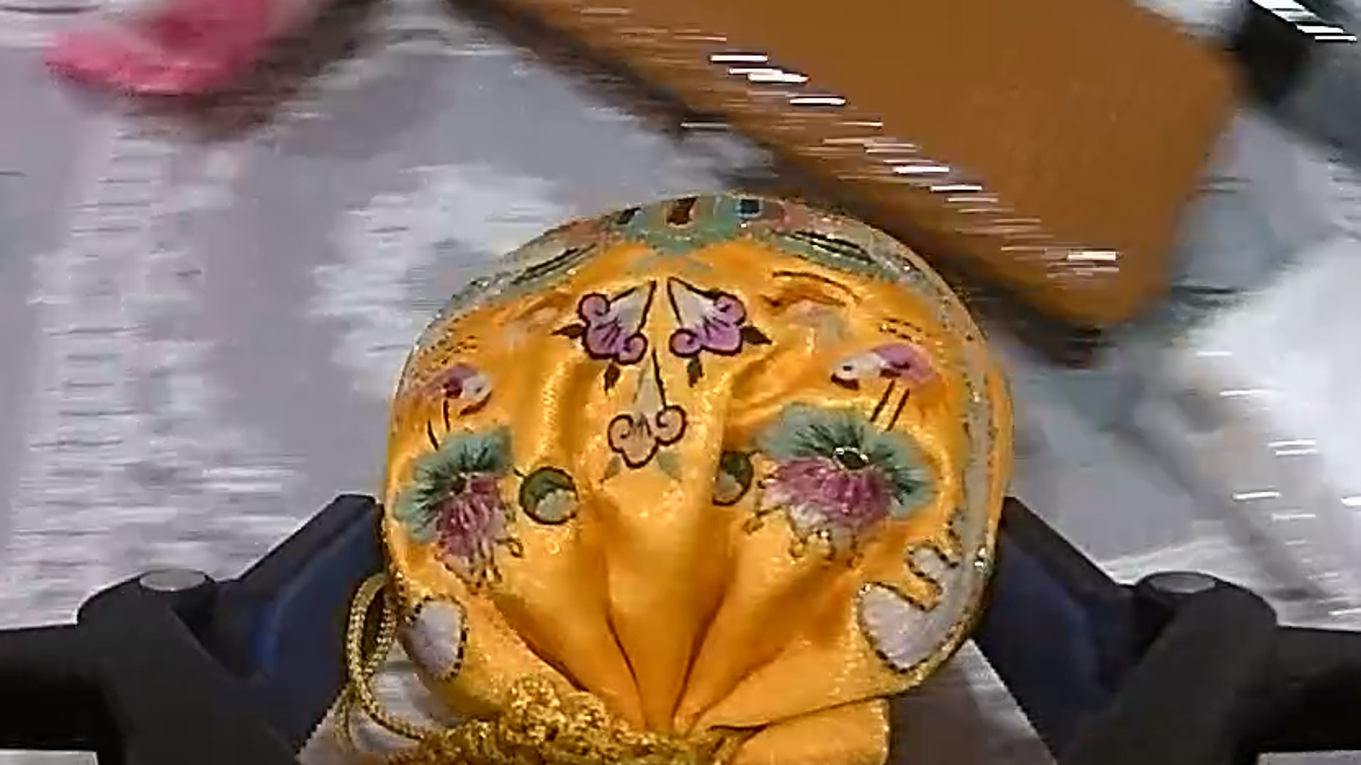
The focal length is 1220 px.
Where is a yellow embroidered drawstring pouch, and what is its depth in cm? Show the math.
Position in the image: (696, 460)
Edge pixels: (382, 485), (970, 629)
Apparent size = sqrt((970 - 382)^2 + (629 - 485)^2) = 605 px
Real size: about 6.2 cm
Distance = focal length * real size / apparent size = 1220 * 6.2 / 605 = 12.5 cm
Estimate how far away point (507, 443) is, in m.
0.121
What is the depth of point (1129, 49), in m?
0.220
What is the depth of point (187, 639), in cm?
8.7
